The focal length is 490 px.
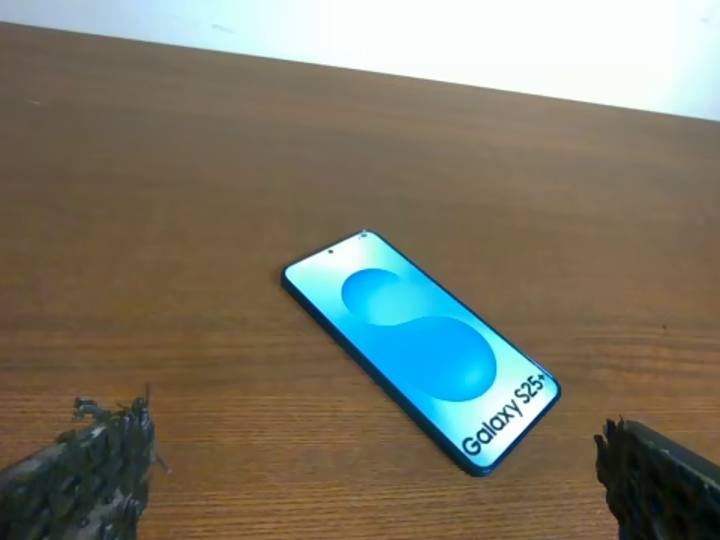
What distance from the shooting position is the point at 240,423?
226 millimetres

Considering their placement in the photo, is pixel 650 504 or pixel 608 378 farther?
pixel 608 378

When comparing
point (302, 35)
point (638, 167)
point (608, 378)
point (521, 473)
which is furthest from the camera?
point (302, 35)

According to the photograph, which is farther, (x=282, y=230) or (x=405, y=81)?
(x=405, y=81)

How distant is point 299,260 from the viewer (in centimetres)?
30.4

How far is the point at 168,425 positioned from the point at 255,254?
121 mm

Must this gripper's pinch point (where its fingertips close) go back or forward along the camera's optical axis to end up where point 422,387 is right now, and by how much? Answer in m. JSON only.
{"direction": "forward", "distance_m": 0.150}

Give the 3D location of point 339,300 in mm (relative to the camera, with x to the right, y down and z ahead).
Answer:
(-11, 18, 281)

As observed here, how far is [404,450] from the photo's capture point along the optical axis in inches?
8.94

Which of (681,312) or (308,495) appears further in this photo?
(681,312)

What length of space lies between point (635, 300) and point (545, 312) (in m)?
0.078

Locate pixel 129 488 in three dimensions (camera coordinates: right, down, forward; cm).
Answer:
(-4.2, 4.0, 9.1)

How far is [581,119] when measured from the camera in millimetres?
560

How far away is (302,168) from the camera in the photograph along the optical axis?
390 mm

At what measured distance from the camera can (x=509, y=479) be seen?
0.733 ft

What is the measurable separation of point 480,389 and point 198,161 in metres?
0.266

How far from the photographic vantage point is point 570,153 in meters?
0.489

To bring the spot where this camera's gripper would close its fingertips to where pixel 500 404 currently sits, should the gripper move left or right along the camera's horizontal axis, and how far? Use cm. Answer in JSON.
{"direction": "right", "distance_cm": 6.7}

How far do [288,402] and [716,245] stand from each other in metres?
0.391

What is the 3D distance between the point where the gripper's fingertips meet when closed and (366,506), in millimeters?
129

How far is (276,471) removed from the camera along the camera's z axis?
0.211 m

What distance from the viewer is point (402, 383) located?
246 mm

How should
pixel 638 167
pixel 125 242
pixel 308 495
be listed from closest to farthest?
1. pixel 308 495
2. pixel 125 242
3. pixel 638 167

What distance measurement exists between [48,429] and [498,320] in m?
0.238

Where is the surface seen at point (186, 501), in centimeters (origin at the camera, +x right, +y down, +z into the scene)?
(-6.9, 9.3, 19.8)

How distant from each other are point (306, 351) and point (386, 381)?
4.6 centimetres

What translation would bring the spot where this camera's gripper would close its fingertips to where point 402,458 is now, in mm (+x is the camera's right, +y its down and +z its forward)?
(16, 53, 129)
